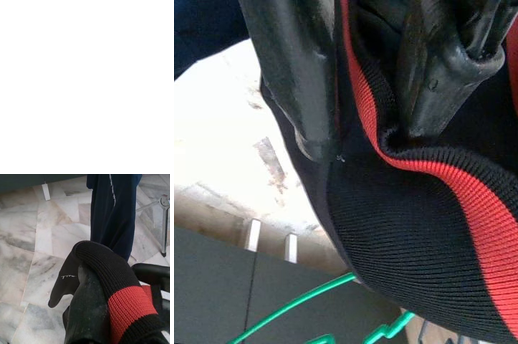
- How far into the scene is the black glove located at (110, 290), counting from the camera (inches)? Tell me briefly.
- That's 2.7 inches.
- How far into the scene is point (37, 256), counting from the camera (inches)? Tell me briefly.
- That's 37.6 inches.
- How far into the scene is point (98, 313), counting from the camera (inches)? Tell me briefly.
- That's 2.9 inches.
